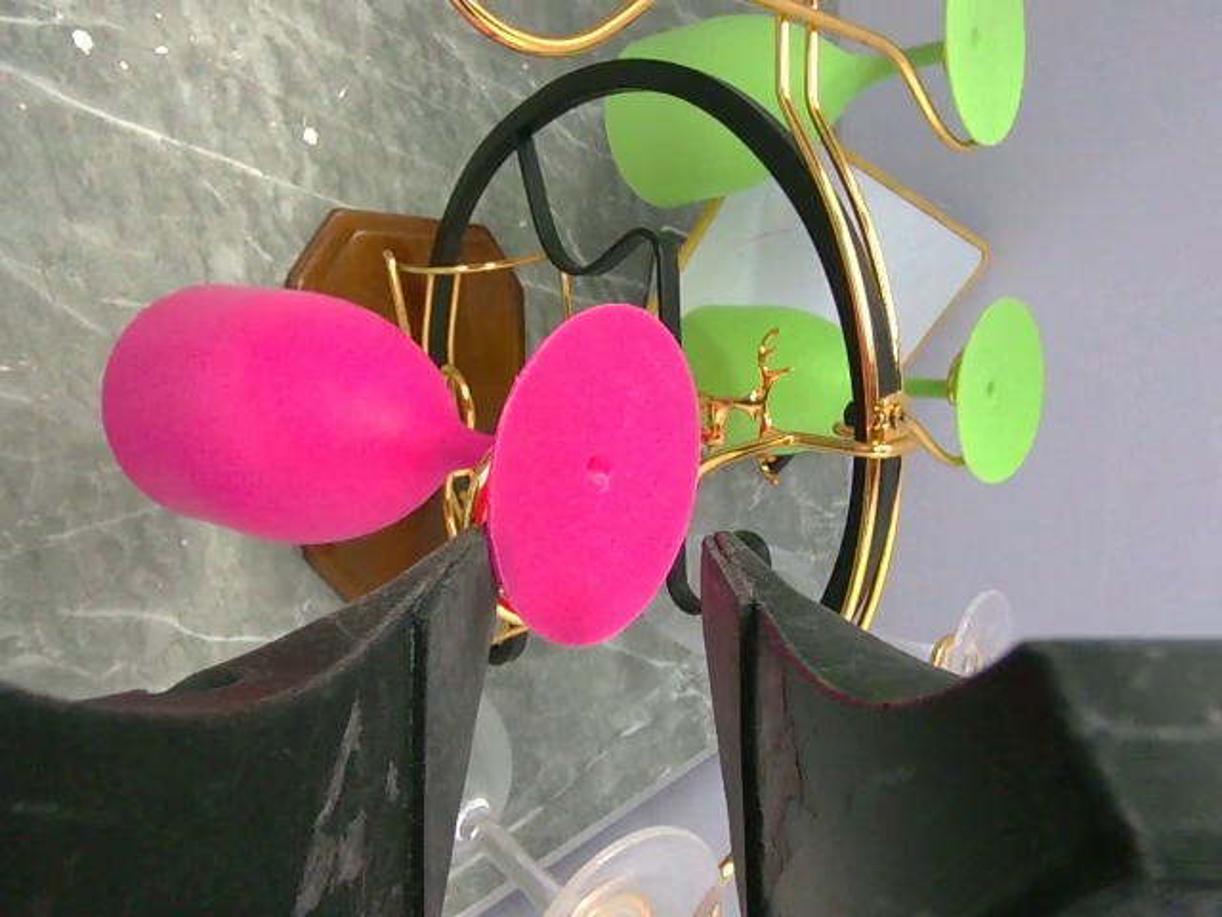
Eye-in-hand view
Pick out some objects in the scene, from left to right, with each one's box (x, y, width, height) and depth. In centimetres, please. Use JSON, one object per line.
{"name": "green wine glass", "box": [605, 0, 420, 208], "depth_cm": 34.6}
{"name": "green wine glass", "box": [682, 306, 170, 141], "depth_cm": 37.3}
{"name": "clear wine glass", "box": [878, 590, 136, 86], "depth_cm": 33.3}
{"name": "green wine glass", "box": [905, 298, 139, 185], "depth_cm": 31.1}

